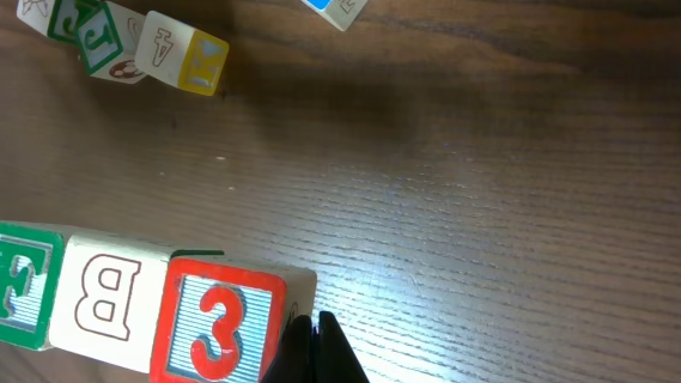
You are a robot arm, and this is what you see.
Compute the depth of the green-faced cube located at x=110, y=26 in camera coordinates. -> 7.9 inches
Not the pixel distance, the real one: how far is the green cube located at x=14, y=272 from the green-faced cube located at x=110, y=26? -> 5.9 inches
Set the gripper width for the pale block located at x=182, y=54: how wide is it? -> 1.1 inches
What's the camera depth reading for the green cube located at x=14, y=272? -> 4.0 inches
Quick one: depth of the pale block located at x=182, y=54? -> 7.2 inches
